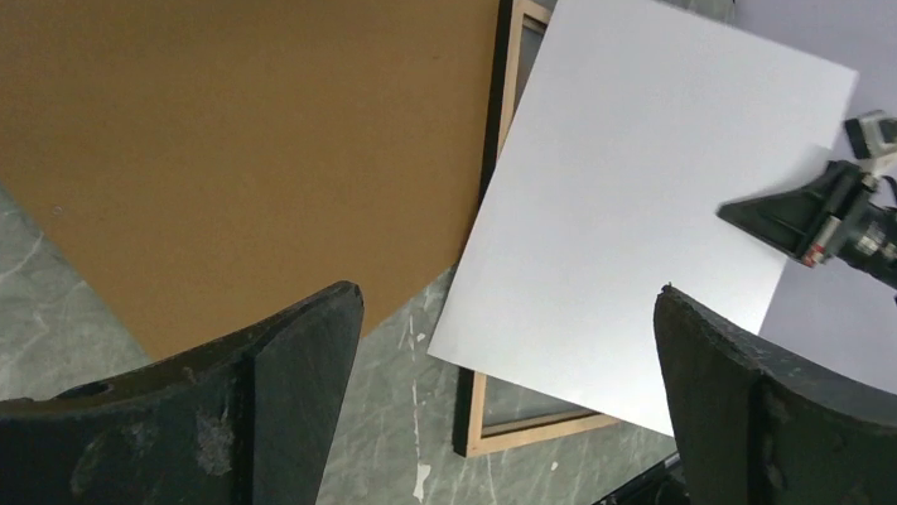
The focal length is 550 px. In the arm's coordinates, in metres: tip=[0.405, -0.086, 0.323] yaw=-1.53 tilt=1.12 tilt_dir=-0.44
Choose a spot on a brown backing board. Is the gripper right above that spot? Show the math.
Brown backing board: at (240, 68)
Spot straight below the gripper: (217, 264)
Gap right in the image ≈ 0.009 m
Gap up in the image ≈ 0.137 m
Image right, in the arm's axes = (cos(yaw), sin(yaw)) = (cos(-1.53), sin(-1.53)) = (0.041, -0.999)
Image up, in the arm's axes = (-sin(yaw), cos(yaw)) = (0.999, 0.041)
Move = gap right × image right + gap up × image up = 0.009 × (0.041, -0.999) + 0.137 × (0.999, 0.041) = (0.137, -0.003) m
Goal = tip + move = (0.405, -0.086) + (0.137, -0.003) = (0.542, -0.089) m
Length of the move = √(0.137² + (-0.003)²) = 0.137 m
Lined up (within 0.02 m)? 0.137 ≥ 0.02, so no
